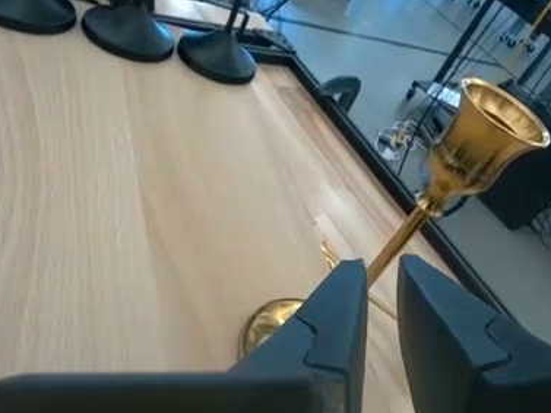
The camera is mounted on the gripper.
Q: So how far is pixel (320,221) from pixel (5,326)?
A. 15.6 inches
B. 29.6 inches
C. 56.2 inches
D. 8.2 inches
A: A
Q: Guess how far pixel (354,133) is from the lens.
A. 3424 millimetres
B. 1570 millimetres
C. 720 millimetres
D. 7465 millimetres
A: C
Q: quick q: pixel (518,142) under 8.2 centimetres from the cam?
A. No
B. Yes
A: A
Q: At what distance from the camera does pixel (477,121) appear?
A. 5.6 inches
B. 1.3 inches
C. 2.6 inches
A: A
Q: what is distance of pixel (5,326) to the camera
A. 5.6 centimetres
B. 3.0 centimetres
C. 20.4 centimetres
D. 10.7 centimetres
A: C
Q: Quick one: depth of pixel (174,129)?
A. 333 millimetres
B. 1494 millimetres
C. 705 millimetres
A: A
